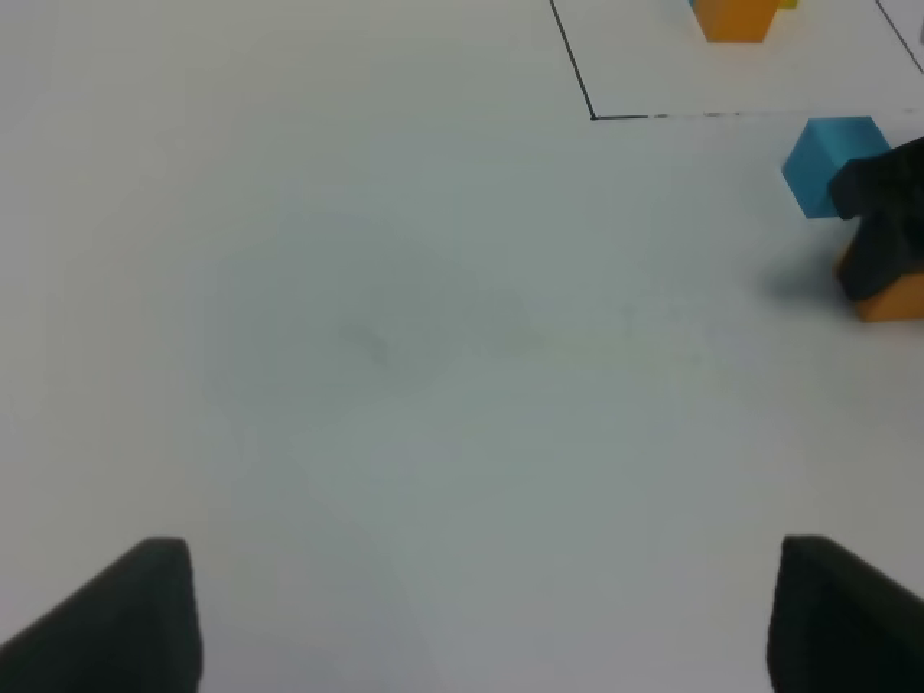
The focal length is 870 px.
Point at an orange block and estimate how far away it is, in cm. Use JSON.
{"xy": [726, 25], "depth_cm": 57.0}
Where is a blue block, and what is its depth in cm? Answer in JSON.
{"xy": [829, 143], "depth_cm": 47.3}
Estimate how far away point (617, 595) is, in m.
0.359
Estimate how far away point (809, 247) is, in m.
0.483
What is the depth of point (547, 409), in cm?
40.6
